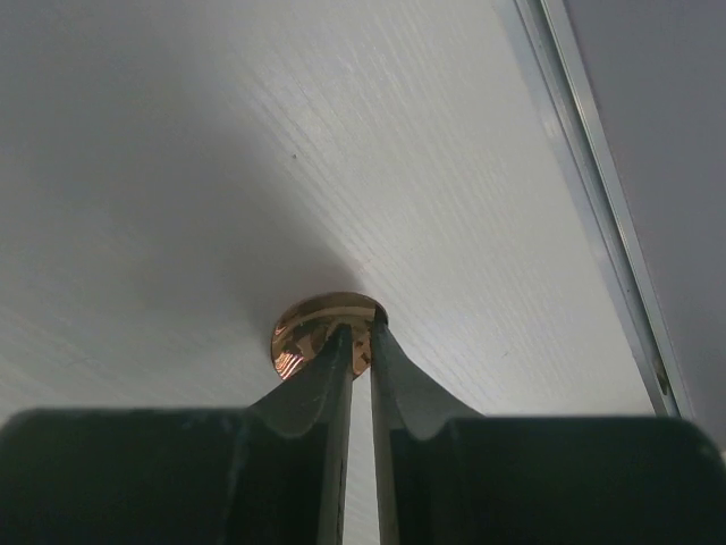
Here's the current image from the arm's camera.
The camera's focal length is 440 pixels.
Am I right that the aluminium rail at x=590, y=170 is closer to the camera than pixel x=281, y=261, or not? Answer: No
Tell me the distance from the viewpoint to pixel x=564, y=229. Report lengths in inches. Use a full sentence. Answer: The depth of pixel x=564, y=229 is 7.0 inches.
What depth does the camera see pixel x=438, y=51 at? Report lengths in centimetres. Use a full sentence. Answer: In camera coordinates, pixel x=438, y=51 has a depth of 13.4 centimetres.
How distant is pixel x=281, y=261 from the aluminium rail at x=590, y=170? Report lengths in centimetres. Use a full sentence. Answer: From the aluminium rail at x=590, y=170 to pixel x=281, y=261 it is 15.5 centimetres.
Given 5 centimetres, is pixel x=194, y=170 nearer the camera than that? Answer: No
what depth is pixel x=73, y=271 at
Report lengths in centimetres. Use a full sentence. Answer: Relative to the camera, pixel x=73, y=271 sits at a depth of 12.6 centimetres.
